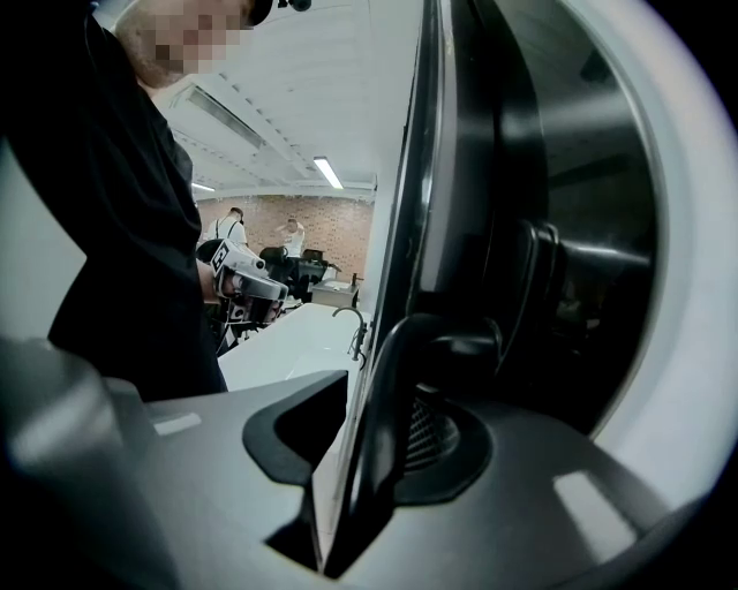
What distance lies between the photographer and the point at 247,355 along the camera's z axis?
0.907 m

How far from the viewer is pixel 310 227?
384.5 centimetres

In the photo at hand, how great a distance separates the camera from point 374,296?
270.5cm

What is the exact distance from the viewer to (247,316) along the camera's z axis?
0.299 m

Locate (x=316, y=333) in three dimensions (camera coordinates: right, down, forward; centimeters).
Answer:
(-53.9, 43.0, 168.7)

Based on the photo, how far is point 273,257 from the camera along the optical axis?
5.870 ft

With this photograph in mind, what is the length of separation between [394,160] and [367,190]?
1309mm

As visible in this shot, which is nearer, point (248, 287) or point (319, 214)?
point (248, 287)

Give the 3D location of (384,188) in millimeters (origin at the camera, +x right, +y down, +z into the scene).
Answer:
(221, -1580, 2461)

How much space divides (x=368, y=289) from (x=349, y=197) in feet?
7.490

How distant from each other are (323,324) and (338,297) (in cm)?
34.5

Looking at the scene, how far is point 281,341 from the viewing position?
1257 mm

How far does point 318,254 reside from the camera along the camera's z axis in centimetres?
242.6

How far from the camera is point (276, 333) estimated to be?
1.206 meters

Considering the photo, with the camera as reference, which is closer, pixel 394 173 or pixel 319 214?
pixel 394 173

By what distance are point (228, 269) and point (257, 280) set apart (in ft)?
0.247

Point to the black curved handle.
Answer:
(390,392)
